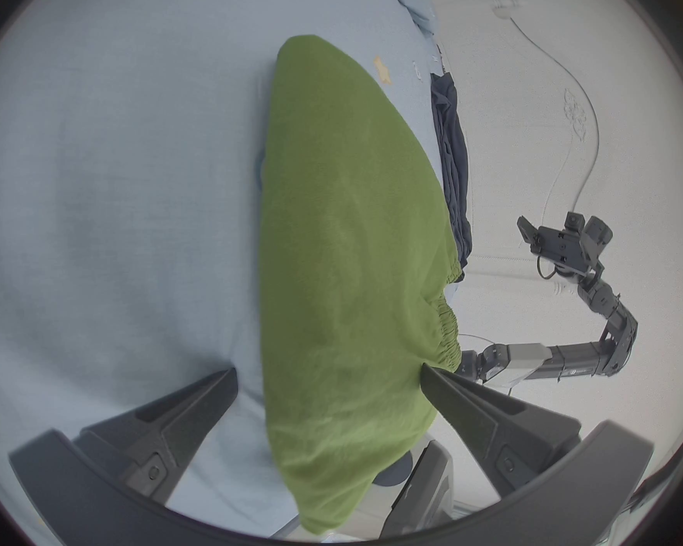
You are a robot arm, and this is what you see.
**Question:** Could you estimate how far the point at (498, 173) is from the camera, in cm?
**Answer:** About 63.3 centimetres

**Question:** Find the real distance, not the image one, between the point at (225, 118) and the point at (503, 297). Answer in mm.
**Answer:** About 996 millimetres

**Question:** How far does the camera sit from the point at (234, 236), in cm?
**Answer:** About 7.2 centimetres

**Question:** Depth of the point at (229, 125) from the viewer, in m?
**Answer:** About 0.062 metres

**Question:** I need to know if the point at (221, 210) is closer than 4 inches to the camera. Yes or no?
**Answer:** Yes

